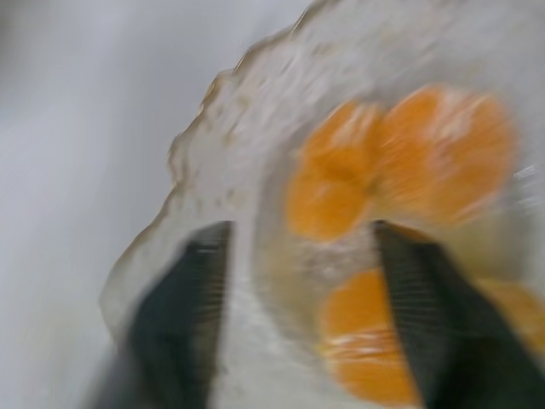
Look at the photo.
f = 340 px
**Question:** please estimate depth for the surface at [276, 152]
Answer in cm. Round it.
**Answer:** about 16cm

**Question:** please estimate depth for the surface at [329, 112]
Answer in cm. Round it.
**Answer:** about 16cm

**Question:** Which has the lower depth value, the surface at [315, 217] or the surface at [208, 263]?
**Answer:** the surface at [208, 263]

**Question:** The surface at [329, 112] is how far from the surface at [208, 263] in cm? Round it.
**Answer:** about 11cm

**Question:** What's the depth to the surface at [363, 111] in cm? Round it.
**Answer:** about 15cm

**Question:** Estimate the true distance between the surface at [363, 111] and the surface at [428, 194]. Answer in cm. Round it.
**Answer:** about 5cm

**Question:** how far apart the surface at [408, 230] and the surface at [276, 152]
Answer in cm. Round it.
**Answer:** about 9cm

